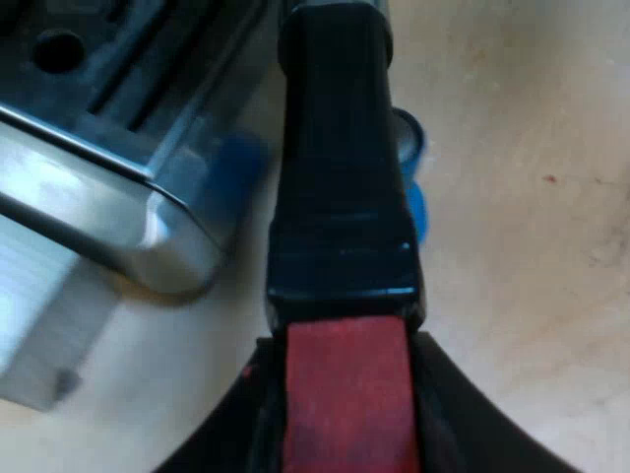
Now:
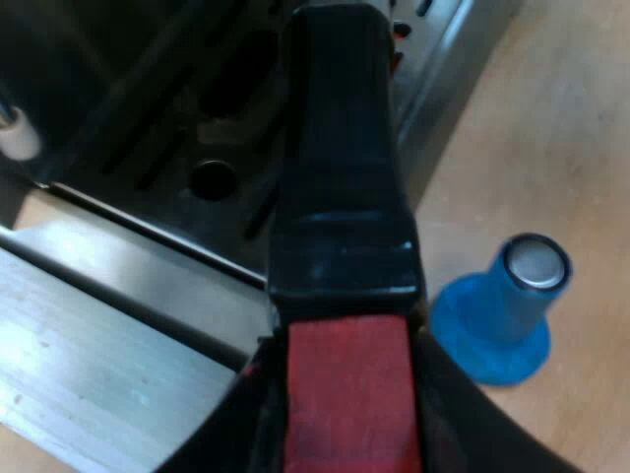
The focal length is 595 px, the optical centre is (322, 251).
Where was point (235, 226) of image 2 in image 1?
[79, 100]
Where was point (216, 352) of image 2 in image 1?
[56, 231]
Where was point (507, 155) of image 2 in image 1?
[407, 38]
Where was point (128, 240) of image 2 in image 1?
out of view
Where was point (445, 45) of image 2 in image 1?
out of view
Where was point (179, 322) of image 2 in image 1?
[17, 200]
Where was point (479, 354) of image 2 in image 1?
hidden
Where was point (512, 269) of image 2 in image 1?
hidden
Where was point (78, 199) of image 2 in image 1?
out of view
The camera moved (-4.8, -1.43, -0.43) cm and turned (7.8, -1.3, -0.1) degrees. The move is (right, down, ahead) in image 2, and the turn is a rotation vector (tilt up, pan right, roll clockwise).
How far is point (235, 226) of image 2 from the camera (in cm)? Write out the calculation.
In image 1: (79, 100)
Lens distortion: small
With the camera's turn undone = (79, 100) rotated by (-7.8, 1.3, 0.1) degrees = (101, 184)
Disparity in x = 101 - 235 = -134 px
Pixels from centre = 101 - 322 = -221 px
Depth = (focal length * move right - pixels from centre * move ahead) / disparity = (595 * (-4.8) - (-221) * (-0.43)) / (-134) = (-2856 - 95.03) / (-134) = -2951.03 / (-134) = 22.0 cm
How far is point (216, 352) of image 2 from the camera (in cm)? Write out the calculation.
In image 1: (56, 231)
Lens distortion: small
With the camera's turn undone = (56, 231) rotated by (-7.8, 1.3, 0.1) degrees = (71, 312)
Disparity in x = 71 - 216 = -145 px
Pixels from centre = 71 - 322 = -251 px
Depth = (focal length * move right - pixels from centre * move ahead) / disparity = (595 * (-4.8) - (-251) * (-0.43)) / (-145) = (-2856 - 107.93) / (-145) = -2963.93 / (-145) = 20.4 cm
